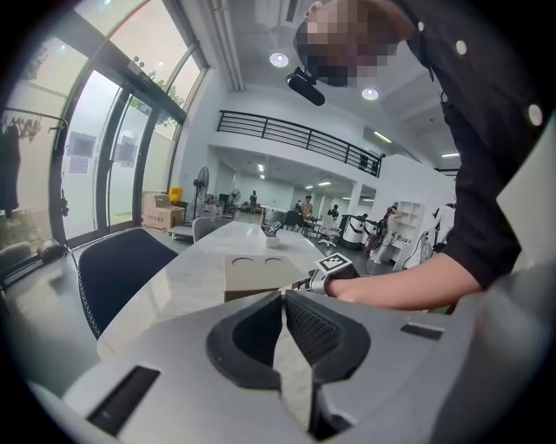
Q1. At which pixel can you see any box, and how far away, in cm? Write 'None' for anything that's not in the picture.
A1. column 261, row 273, 37 cm

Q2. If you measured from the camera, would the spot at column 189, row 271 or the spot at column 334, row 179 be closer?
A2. spot at column 189, row 271

